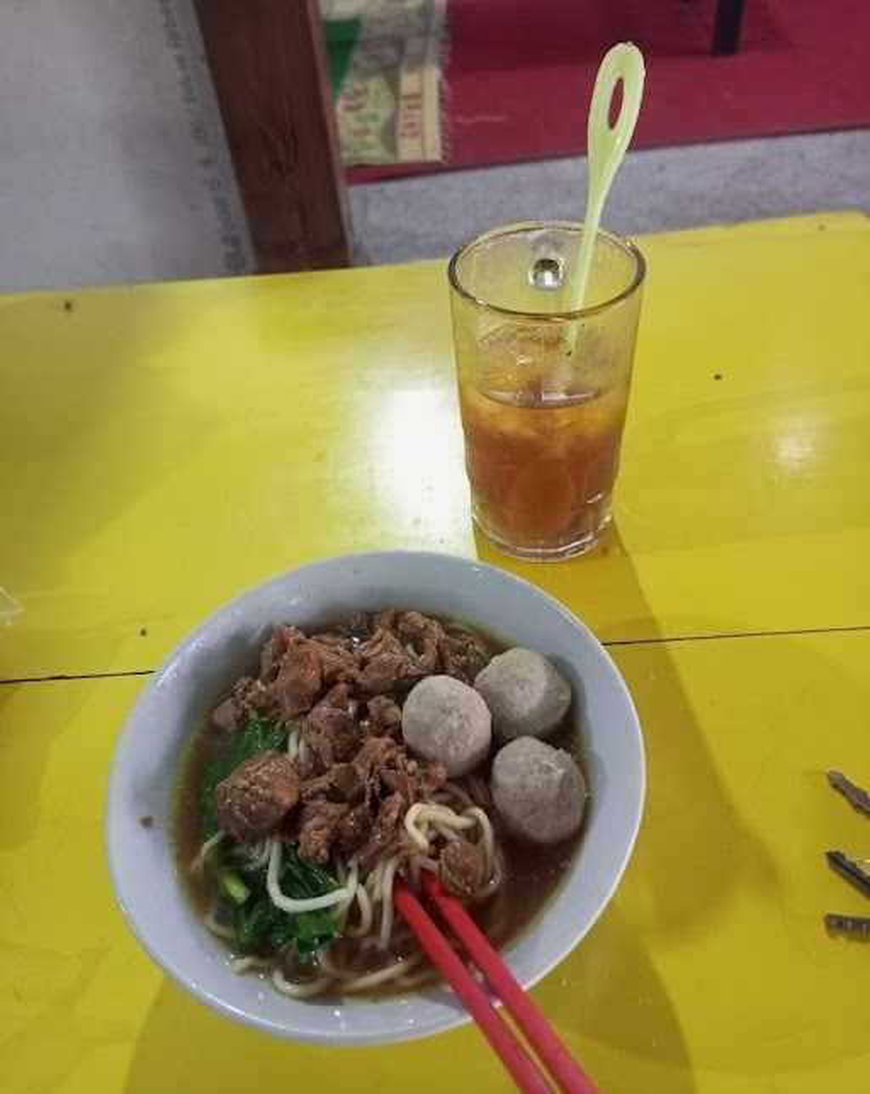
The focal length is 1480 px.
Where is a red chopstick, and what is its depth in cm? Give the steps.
Location: (469, 992)
Edge pixels: (395, 887), (541, 1093)
Size in the image = √((541 - 395)² + (1093 - 887)²) = 252 px
Real size ≈ 7.7 cm
Distance = focal length · real size / size in the image = 1480 · 7.7 / 252 = 45.2 cm
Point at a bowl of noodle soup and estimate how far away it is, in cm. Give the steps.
Location: (427, 807)
Edge pixels: (126, 909), (621, 680)
Size in the image = √((621 - 126)² + (909 - 680)²) = 545 px
Real size ≈ 18.7 cm
Distance = focal length · real size / size in the image = 1480 · 18.7 / 545 = 50.8 cm
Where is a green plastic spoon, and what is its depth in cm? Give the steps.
Location: (607, 148)
Edge pixels: (573, 308), (627, 43)
Size in the image = √((627 - 573)² + (308 - 43)²) = 270 px
Real size ≈ 10.0 cm
Distance = focal length · real size / size in the image = 1480 · 10.0 / 270 = 54.8 cm
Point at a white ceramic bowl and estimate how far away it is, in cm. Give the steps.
Location: (233, 654)
Edge pixels: (116, 874), (621, 680)
Size in the image = √((621 - 116)² + (874 - 680)²) = 541 px
Real size ≈ 18.7 cm
Distance = focal length · real size / size in the image = 1480 · 18.7 / 541 = 51.2 cm
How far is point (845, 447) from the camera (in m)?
0.700
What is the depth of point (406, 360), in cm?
77.6
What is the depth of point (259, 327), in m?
0.808
